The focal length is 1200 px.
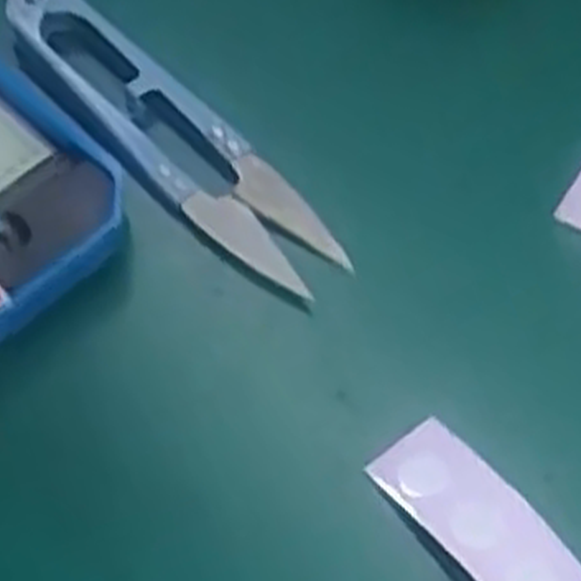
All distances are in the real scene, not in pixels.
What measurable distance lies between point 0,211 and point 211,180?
4.6 cm

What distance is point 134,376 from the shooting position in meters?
0.246

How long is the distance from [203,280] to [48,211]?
3.5 cm

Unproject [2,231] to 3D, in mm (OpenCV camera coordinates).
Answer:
(-60, -12, 249)

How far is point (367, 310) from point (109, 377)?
0.181 ft

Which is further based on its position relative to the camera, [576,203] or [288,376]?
[576,203]

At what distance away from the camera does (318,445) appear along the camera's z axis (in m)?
0.233

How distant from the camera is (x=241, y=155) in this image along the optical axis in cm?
26.4

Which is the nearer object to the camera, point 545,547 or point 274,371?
point 545,547

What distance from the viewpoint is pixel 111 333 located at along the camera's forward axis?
0.251 meters

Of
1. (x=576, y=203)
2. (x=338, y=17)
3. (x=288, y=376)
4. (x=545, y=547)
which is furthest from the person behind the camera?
(x=338, y=17)

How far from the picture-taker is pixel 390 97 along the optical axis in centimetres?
30.1

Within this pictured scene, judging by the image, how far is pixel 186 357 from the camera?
0.245 m

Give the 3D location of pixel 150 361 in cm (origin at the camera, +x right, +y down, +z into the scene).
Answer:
(-2.9, 1.5, 24.7)

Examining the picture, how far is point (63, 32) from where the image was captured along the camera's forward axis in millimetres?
284

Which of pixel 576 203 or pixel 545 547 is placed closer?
pixel 545 547

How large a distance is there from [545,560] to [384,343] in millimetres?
54

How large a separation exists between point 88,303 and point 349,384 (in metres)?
0.057

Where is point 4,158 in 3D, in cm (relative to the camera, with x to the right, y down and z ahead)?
(-6.2, -2.9, 25.8)

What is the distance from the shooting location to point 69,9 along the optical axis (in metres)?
0.280

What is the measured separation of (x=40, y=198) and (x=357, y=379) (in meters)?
0.077

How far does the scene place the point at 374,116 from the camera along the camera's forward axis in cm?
29.9

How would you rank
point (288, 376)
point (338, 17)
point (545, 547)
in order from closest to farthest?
point (545, 547) → point (288, 376) → point (338, 17)
